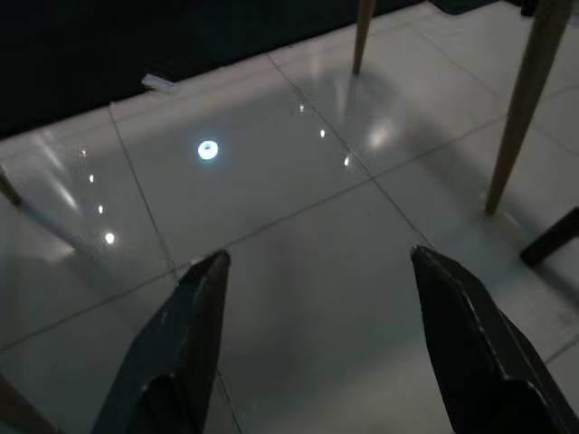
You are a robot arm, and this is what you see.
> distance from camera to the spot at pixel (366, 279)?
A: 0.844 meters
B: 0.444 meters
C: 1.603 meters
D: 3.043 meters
A
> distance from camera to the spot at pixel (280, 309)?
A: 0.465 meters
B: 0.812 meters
B
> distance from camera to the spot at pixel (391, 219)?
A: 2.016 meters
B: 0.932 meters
B
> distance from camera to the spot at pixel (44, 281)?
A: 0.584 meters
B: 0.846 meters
B
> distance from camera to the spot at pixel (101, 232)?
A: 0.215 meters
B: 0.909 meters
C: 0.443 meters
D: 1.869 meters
B
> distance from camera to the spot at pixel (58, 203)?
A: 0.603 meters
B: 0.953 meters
B
